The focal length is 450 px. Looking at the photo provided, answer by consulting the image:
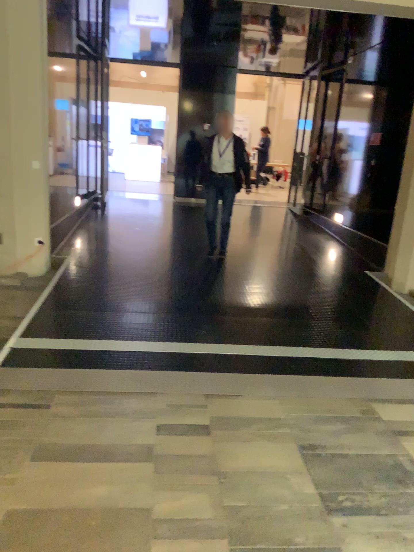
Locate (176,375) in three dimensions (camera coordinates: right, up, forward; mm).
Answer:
(-212, -687, 3088)

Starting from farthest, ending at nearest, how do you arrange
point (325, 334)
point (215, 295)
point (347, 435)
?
1. point (215, 295)
2. point (325, 334)
3. point (347, 435)

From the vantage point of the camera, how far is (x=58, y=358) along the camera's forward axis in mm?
3156

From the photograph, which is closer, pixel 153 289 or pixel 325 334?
pixel 325 334

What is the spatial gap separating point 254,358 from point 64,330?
4.87 ft

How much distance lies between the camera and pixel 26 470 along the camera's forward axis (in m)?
2.11

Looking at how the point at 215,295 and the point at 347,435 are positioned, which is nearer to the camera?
the point at 347,435

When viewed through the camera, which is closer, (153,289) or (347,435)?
(347,435)

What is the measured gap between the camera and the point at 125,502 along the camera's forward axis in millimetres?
1961

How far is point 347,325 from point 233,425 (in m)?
1.84

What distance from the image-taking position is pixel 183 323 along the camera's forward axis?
3836 millimetres

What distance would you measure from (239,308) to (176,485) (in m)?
2.31

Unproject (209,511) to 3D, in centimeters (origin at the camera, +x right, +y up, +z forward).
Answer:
(1, -102, 195)

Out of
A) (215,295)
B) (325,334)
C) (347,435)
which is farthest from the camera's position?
(215,295)

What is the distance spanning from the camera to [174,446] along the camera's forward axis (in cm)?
236

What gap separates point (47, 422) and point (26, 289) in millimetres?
2391

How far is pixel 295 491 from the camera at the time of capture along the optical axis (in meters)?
2.11

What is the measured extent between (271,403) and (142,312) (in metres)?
1.57

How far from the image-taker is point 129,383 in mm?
2930

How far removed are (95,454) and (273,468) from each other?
2.92 feet

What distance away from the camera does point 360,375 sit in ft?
10.7

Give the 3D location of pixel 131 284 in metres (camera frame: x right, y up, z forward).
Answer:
(-0.78, -0.10, 4.61)

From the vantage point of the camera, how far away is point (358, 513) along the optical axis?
79.1 inches
